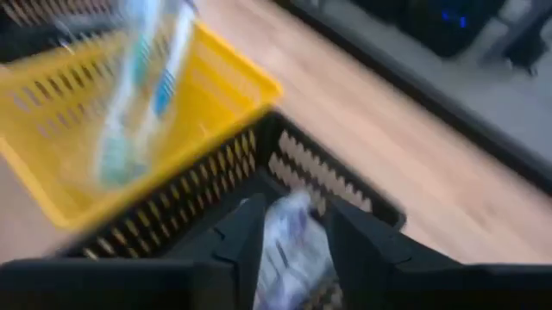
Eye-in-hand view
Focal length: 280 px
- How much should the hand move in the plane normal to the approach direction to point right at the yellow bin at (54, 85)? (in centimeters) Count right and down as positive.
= (-15.6, -3.6)
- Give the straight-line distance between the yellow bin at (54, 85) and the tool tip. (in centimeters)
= 18.4
